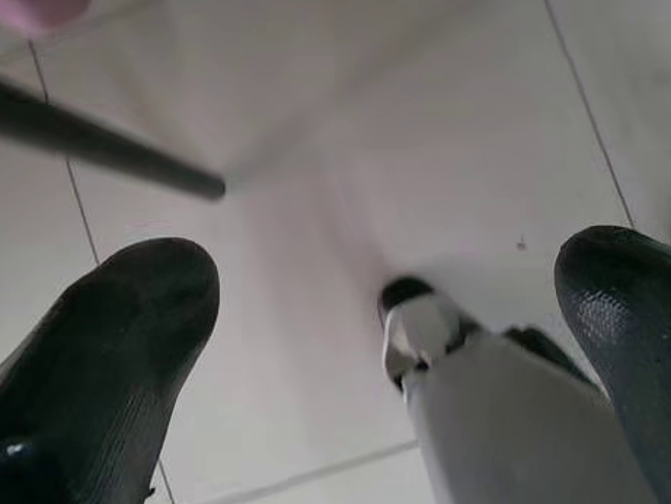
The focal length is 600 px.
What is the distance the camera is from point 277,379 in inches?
25.40

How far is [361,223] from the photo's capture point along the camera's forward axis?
63.4 cm

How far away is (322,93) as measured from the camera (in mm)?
640

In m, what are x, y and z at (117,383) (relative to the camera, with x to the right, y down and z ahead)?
(-0.026, 0.015, 0.071)

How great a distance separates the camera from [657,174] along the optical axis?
0.60m

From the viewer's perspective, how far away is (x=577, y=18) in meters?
0.61

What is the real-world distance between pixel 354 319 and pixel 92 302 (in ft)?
1.85

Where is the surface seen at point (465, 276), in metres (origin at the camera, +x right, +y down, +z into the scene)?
(0.135, 0.024, 0.621)

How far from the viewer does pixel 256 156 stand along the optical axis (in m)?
0.65

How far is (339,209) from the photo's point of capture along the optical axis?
2.087 feet

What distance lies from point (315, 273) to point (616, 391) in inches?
21.74

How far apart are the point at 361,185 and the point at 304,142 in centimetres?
7.8

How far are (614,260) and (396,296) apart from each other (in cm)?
53.8

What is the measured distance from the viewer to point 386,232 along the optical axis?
631 mm

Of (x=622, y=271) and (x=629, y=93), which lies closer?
(x=622, y=271)

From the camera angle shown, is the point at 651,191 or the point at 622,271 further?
the point at 651,191

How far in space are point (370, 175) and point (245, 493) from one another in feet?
1.20

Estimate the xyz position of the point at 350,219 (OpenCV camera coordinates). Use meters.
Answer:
(0.016, -0.036, 0.635)

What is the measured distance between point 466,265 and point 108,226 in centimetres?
39.1

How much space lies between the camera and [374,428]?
2.075 ft
